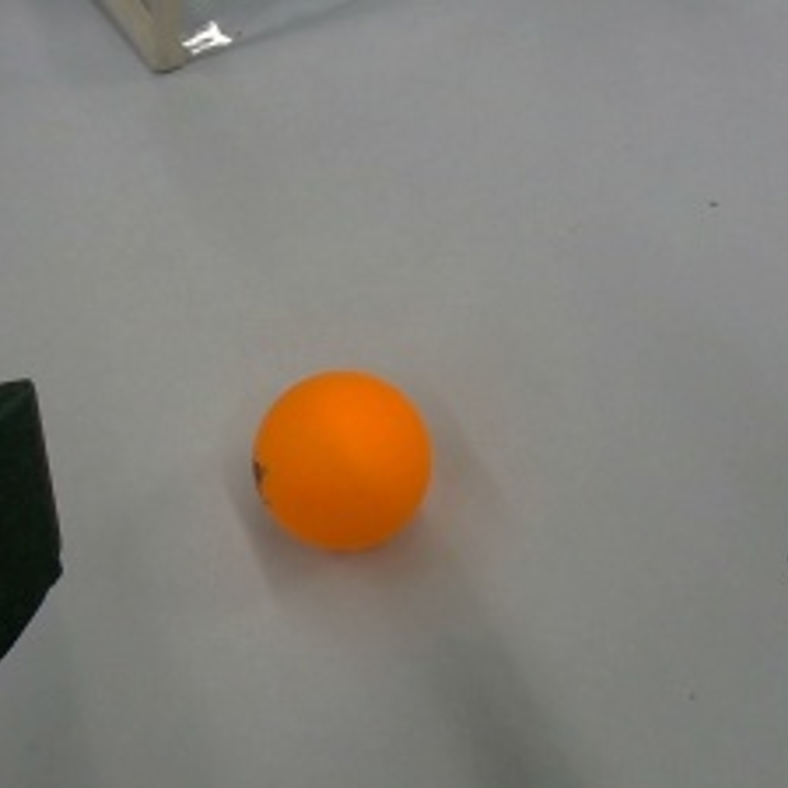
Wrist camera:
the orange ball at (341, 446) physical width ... 0.038 m.
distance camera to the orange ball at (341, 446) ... 0.159 m.
